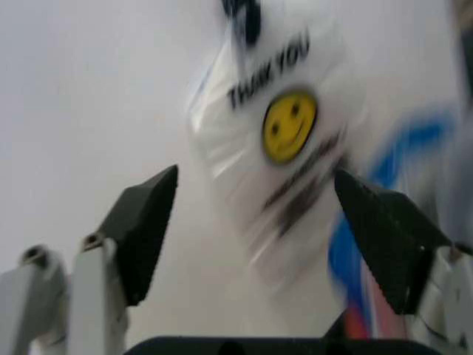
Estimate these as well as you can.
the yellow smiley @ [290, 120] how wide
(Unit: centimeters) 8.4 cm
